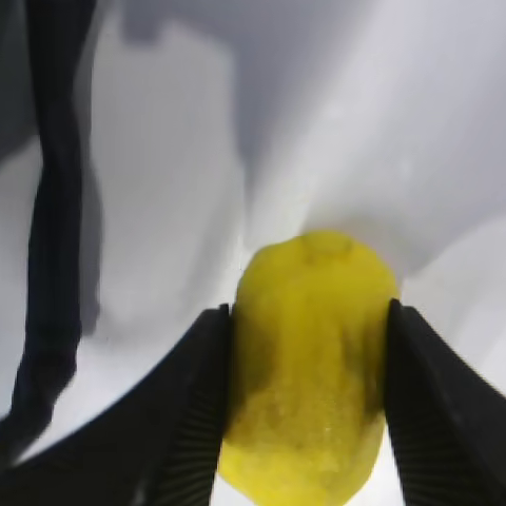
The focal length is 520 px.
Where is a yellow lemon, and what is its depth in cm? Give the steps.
Position in the image: (305, 427)
Opposite edges: (233, 361), (383, 377)
Span in the image = √((383 - 233)² + (377 - 361)²) = 151 px
Real span ≈ 3.2 cm
Distance = focal length · real span / span in the image = 520 · 3.2 / 151 = 11.0 cm
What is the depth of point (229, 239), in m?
0.151
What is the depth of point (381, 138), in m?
0.136
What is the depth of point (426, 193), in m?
0.137
